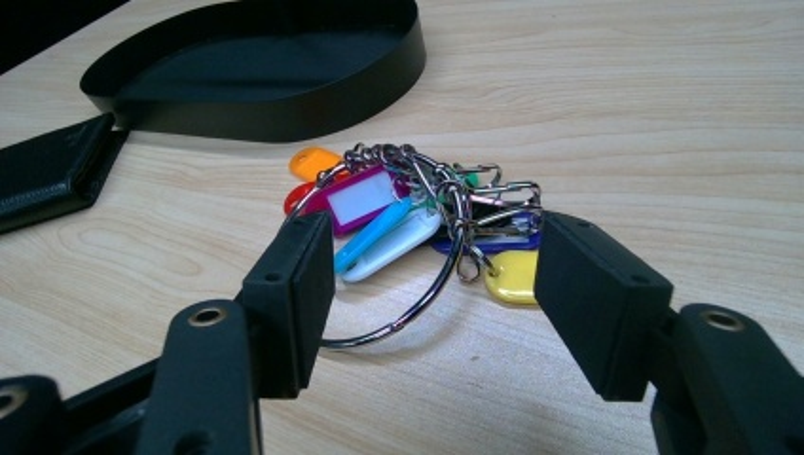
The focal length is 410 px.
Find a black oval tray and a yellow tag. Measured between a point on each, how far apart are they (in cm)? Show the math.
Black oval tray: at (270, 71), depth ~ 32.3 cm
Yellow tag: at (509, 287), depth ~ 14.7 cm
Difference across the image ~ 20.2 cm
Depth difference = 32.3 - 14.7 = 17.6 cm
Distance = sqrt(difference across the image**2 + depth difference**2) = sqrt(20.2**2 + 17.6**2) = 26.8 cm
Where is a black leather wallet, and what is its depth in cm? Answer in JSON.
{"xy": [57, 165], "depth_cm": 26.2}
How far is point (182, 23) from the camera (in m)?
0.393
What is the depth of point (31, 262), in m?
0.229
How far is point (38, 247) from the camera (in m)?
0.237
